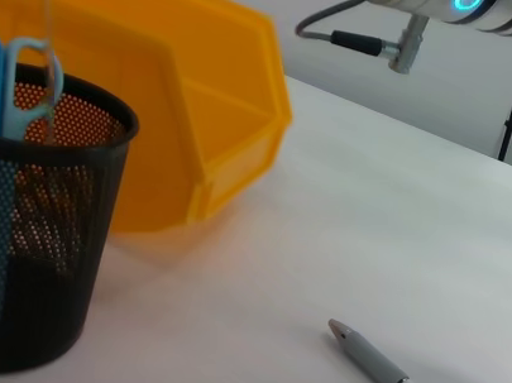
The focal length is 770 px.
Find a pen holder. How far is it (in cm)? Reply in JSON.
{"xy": [44, 197], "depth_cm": 28.6}
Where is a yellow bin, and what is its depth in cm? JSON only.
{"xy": [120, 5], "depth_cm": 52.7}
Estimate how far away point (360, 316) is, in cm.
44.3
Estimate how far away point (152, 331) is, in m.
0.368
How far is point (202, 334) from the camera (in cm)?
37.9
